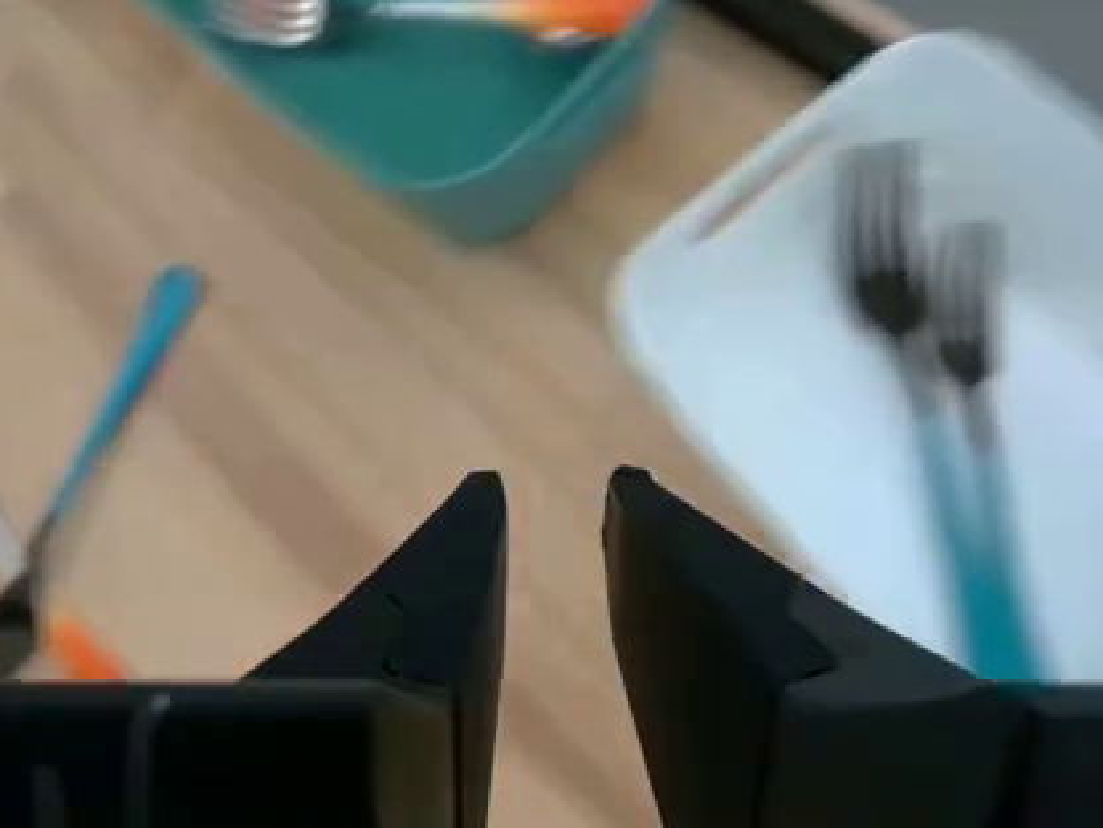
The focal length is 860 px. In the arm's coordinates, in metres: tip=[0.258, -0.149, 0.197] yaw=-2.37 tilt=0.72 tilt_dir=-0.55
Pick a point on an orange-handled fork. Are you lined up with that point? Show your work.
Orange-handled fork: at (438, 6)
Spot straight below the gripper: (633, 597)
Offset right in the picture ~ -0.062 m
Offset up in the picture ~ 0.225 m
Picture right, in the arm's axes = (cos(yaw), sin(yaw)) = (cos(-2.37), sin(-2.37)) = (-0.717, -0.697)
Picture up, in the arm's axes = (-sin(yaw), cos(yaw)) = (0.697, -0.717)
Move = offset right * picture right + offset up * picture up = -0.062 * (-0.717, -0.697) + 0.225 * (0.697, -0.717) = (0.201, -0.118) m
New position = tip + move = (0.258, -0.149) + (0.201, -0.118) = (0.459, -0.267) m
Distance to move = sqrt(0.201**2 + (-0.118)**2) = 0.233 m
Lined up (within 0.02 m)? 0.233 >= 0.02, so no
